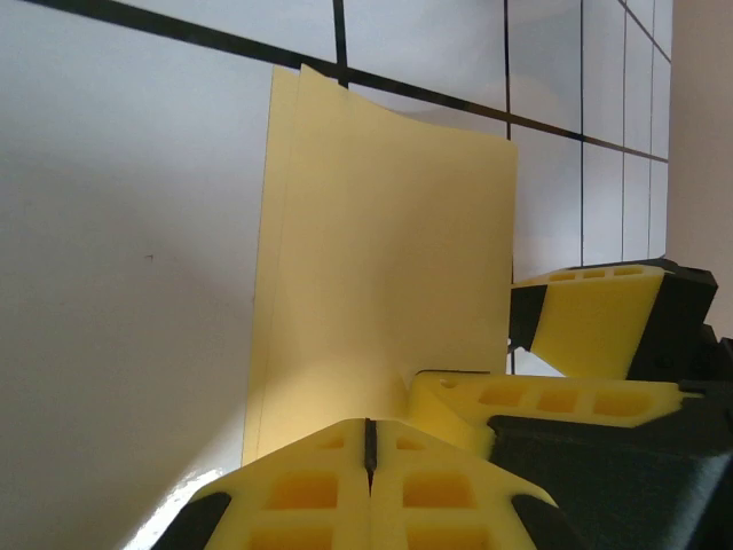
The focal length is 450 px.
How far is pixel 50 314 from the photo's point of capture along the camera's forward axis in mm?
72

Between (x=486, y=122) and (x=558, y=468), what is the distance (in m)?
0.14

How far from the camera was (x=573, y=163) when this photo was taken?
0.837 ft

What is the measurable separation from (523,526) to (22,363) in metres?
0.08

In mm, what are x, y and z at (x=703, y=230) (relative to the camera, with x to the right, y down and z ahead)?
(388, -54, 513)

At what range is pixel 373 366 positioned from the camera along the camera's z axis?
0.13 m

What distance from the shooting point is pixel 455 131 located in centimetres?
16.0

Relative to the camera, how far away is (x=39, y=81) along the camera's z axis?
0.07 meters

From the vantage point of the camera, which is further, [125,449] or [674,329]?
[674,329]

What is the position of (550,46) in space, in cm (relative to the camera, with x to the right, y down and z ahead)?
(9.2, -11.5, 22.3)

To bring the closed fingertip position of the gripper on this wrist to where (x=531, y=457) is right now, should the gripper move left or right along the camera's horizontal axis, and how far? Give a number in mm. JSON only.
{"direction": "right", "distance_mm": 31}

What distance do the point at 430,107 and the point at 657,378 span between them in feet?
0.42

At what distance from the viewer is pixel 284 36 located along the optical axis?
0.10m

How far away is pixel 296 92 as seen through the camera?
0.351ft

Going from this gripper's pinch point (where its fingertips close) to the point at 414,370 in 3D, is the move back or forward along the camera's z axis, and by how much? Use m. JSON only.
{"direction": "forward", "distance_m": 0.053}

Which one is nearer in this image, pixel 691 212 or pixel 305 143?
pixel 305 143

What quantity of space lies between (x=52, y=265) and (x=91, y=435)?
3.0 centimetres

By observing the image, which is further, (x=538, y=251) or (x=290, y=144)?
(x=538, y=251)

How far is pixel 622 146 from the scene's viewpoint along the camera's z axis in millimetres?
336

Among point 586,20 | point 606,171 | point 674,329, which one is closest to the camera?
point 674,329

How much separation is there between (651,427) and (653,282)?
0.316 feet

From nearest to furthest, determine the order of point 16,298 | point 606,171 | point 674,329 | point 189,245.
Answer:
point 16,298
point 189,245
point 674,329
point 606,171

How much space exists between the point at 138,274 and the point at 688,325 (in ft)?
0.56

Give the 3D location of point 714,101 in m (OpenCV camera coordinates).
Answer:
(0.384, -0.194, 0.493)

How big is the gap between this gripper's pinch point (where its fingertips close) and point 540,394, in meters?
0.04

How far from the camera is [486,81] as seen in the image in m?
0.18

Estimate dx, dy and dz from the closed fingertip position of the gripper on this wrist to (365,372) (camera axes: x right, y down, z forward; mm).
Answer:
(-1, -7, 36)
